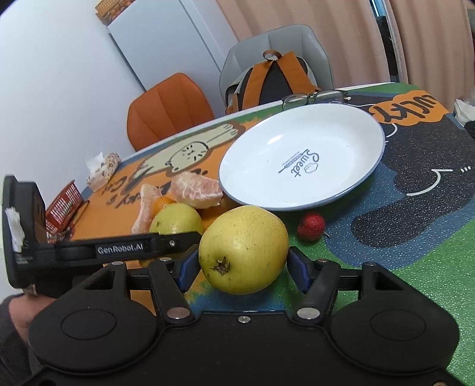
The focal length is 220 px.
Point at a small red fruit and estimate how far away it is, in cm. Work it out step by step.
Position in the image: (310, 229)
Edge pixels: (307, 212), (314, 240)
Span in pixels = sqrt((314 - 307)**2 + (240 - 212)**2) = 29 px
Actual span ~ 2.6 cm
Depth = focal length * actual span / span in pixels = 220 * 2.6 / 29 = 19.7 cm
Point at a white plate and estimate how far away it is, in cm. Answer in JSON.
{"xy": [304, 157], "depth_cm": 28.1}
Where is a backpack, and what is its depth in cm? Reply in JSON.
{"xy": [272, 79], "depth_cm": 67.2}
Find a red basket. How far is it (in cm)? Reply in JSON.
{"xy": [65, 205], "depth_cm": 58.3}
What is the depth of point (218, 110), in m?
1.153
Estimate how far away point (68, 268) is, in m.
0.108
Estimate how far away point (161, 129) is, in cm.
111.4
